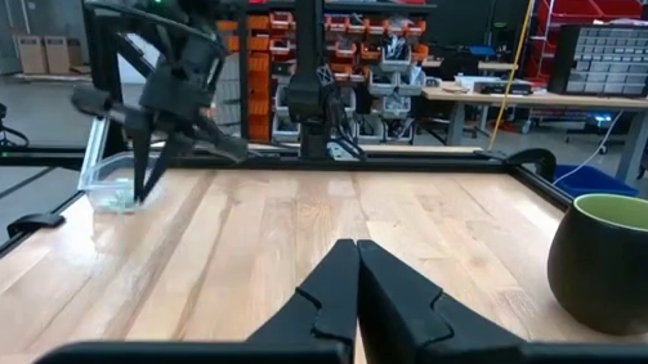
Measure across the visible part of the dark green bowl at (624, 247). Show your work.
True span ≈ 12.3 cm
Opposite edges: (604, 332), (637, 200)
Apparent span = √((637 - 604)² + (332 - 200)²) = 136 px
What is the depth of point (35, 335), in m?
0.340
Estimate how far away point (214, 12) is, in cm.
44.5
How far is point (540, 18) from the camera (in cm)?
354.0
